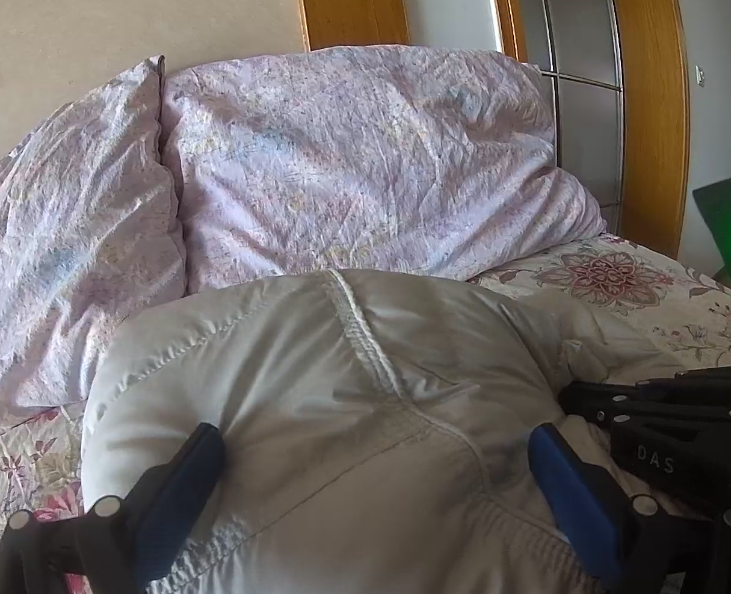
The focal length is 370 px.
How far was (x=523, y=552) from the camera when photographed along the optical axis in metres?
0.073

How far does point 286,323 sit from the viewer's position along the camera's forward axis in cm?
13.1

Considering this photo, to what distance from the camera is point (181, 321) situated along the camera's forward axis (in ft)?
0.453

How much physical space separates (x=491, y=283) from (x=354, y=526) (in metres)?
0.351

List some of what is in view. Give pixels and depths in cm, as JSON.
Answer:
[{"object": "pale grey puffy jacket", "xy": [356, 428], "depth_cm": 10.5}]

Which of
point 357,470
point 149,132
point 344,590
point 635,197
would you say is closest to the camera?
point 344,590

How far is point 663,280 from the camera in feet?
1.158

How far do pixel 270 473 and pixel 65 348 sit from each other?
0.327 meters

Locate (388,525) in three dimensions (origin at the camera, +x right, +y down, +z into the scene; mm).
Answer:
(6, 57, 80)

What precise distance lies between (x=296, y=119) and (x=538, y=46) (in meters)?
0.989

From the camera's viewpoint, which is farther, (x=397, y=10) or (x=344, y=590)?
(x=397, y=10)

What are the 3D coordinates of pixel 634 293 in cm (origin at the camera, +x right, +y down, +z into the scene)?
(30.3, -1.1, 33.8)

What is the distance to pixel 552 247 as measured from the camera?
469 mm

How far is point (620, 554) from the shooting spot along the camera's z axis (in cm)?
4.8

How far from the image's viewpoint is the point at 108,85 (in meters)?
0.322

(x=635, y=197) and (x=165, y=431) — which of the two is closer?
(x=165, y=431)

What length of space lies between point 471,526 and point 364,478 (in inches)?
1.28

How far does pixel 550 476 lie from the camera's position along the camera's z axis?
85mm
